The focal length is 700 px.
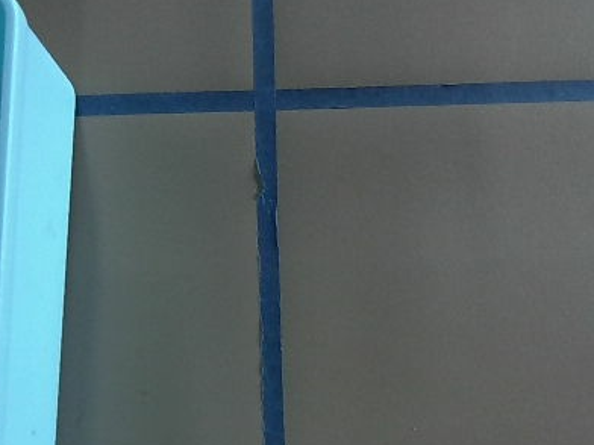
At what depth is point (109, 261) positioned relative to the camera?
0.34 meters

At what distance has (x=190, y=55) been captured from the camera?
1.137 feet

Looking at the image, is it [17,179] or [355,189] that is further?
[355,189]

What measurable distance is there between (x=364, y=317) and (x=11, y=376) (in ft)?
0.55

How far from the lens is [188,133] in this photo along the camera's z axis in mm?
345

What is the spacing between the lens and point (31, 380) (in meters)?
0.28

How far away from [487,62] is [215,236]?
0.16 meters

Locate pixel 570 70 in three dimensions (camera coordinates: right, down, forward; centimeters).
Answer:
(13.6, -7.6, 35.3)

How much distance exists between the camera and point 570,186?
351mm

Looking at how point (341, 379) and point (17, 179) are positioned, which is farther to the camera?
point (341, 379)

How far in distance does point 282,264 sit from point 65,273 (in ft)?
0.35

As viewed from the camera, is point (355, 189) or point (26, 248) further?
point (355, 189)

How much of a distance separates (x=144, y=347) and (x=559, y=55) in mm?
252

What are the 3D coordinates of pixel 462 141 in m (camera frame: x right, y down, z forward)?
(0.082, -0.040, 0.350)

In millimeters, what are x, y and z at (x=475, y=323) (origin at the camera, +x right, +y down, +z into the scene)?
(88, 50, 347)

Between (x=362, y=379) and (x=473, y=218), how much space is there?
9.7 centimetres

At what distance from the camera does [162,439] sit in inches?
13.39

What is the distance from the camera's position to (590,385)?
348 millimetres

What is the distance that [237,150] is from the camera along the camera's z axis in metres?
0.35

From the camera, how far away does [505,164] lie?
350 mm

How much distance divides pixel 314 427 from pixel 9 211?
182mm
